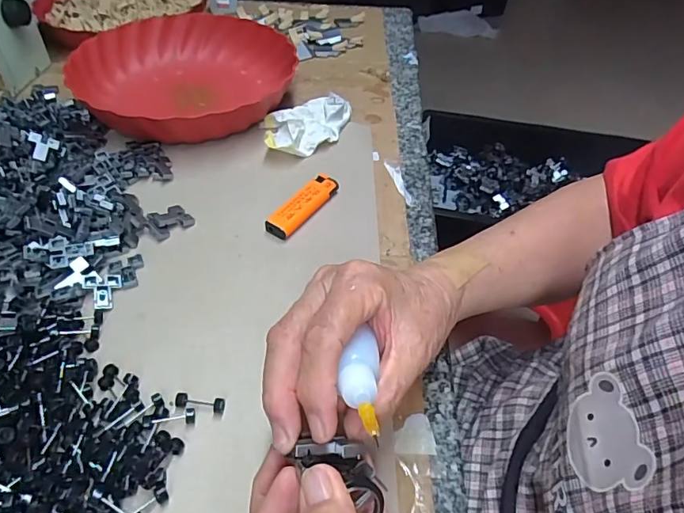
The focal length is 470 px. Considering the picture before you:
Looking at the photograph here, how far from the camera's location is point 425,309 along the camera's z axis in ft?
0.86

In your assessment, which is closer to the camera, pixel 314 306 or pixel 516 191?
pixel 314 306

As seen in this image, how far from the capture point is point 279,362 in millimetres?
218

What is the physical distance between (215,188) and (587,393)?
0.34m

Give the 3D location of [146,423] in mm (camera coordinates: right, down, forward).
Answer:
(-116, 99, 276)

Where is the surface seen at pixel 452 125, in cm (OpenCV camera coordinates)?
(20.2, -24.2, 88.4)

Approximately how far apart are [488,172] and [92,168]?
65.4 cm

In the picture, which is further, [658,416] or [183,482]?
[183,482]

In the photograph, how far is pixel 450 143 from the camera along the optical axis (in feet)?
2.93

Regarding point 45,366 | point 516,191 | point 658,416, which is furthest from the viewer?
point 516,191

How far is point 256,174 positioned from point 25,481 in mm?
312

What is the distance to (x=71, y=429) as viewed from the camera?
0.27 metres

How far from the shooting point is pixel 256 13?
2.394ft

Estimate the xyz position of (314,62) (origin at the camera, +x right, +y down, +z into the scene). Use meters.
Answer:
(-0.038, -0.267, 0.646)

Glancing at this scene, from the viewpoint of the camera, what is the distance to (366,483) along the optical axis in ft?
0.66

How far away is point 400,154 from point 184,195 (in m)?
0.23

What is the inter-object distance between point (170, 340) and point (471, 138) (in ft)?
2.40

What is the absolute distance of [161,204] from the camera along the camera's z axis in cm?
42.0

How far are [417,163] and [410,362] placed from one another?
30.7 centimetres

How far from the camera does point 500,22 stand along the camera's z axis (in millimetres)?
2547

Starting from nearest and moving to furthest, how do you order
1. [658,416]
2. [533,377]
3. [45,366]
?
[658,416] < [45,366] < [533,377]

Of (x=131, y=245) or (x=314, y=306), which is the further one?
(x=131, y=245)

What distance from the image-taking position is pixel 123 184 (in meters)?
0.43
